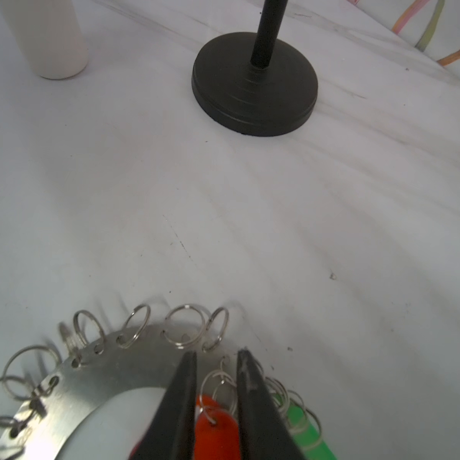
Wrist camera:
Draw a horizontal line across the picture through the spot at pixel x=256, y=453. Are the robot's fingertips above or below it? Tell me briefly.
In the picture, the robot's fingertips are above the spot at pixel x=256, y=453.
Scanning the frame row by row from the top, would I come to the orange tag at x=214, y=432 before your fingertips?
No.
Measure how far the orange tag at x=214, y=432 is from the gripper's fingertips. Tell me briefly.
Something like 0.037 m.
